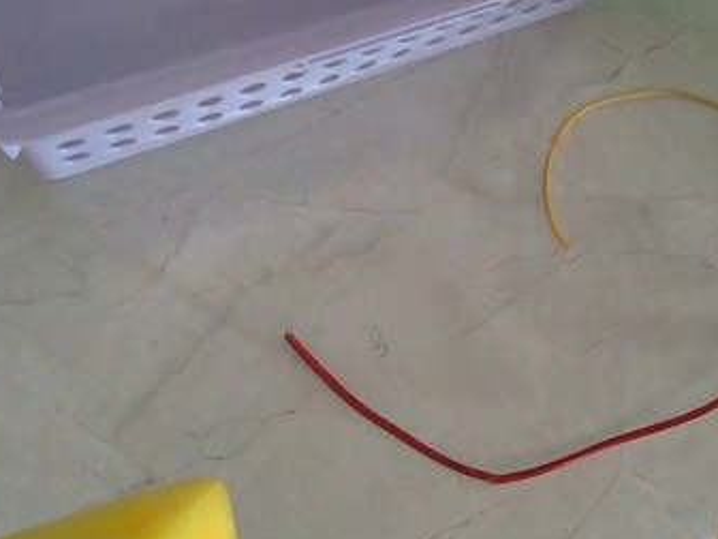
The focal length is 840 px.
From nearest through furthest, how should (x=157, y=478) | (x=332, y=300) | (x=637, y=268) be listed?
(x=157, y=478) < (x=332, y=300) < (x=637, y=268)

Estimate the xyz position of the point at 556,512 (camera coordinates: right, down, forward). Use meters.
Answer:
(0.074, 0.090, 0.313)

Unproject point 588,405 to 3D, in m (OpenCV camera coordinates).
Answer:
(0.089, 0.053, 0.322)

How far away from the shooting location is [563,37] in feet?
1.152

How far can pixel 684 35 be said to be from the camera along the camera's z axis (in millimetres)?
363

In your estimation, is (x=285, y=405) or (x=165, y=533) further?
(x=285, y=405)

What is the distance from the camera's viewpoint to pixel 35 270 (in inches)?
11.75

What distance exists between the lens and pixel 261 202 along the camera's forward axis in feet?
1.035

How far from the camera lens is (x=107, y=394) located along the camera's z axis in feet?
0.968

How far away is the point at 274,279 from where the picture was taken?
31.1 centimetres

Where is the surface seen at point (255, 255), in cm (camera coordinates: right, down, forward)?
(-3.7, -0.5, 31.2)

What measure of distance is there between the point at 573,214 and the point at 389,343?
0.306 ft

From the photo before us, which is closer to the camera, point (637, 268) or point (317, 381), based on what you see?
point (317, 381)

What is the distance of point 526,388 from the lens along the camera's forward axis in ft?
1.049

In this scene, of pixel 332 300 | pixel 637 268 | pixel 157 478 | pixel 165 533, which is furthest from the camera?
pixel 637 268

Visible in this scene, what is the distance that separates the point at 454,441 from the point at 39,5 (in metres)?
0.218

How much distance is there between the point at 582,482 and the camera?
0.316 metres

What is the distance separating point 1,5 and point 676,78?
0.273 meters

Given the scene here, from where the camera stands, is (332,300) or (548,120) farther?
(548,120)

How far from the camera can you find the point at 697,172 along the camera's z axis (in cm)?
35.1

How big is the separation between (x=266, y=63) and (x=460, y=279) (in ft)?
0.401

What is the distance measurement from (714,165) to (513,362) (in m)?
0.131

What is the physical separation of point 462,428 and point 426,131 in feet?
0.380
